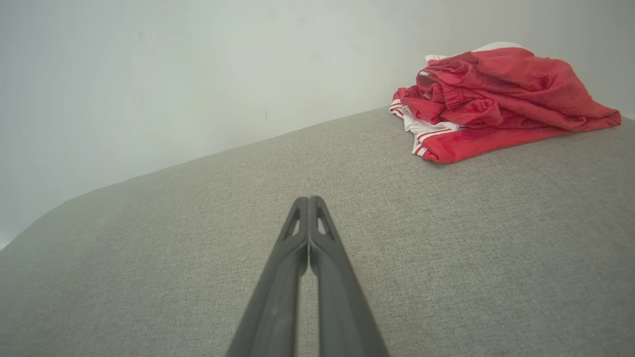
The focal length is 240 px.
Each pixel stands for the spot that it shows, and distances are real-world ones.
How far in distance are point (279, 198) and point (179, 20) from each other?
0.481 meters

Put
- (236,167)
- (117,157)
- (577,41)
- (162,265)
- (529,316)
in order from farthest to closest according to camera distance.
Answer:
(117,157), (577,41), (236,167), (162,265), (529,316)

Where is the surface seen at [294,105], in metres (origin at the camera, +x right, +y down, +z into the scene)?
(-0.055, -0.221, 0.586)

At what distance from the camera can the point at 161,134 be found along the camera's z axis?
2.044ft

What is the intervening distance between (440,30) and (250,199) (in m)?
0.530

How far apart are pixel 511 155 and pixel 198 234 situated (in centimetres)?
33.6

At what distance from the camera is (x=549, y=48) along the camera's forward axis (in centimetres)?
51.3

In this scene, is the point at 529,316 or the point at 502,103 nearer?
the point at 529,316

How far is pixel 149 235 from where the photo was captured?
289 millimetres

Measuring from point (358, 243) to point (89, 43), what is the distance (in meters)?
0.715

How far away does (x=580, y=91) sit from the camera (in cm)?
22.4

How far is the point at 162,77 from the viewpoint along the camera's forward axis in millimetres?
547

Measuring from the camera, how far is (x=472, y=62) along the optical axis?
0.808 feet

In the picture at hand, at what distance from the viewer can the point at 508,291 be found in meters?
0.151

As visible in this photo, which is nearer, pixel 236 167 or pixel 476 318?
pixel 476 318

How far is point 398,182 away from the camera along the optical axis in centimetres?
24.8

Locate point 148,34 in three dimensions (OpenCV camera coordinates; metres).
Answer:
(-0.357, -0.344, 0.499)
